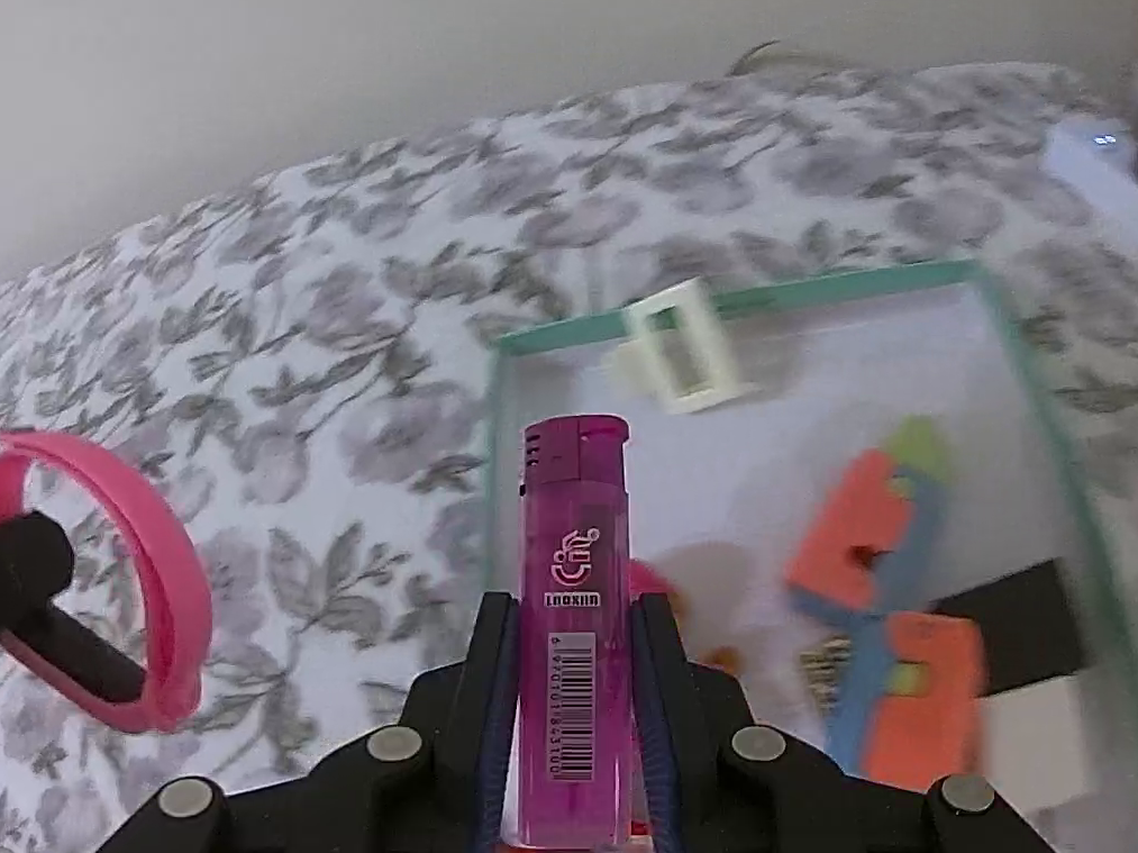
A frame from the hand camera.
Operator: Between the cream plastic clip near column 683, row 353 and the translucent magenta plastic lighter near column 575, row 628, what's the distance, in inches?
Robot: Approx. 7.6 inches.
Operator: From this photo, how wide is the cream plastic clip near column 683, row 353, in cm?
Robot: Approx. 5.1 centimetres.
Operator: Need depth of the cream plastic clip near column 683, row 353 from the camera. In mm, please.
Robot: Approx. 289 millimetres.
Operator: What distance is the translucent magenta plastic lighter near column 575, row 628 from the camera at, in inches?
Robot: Approx. 4.5 inches.
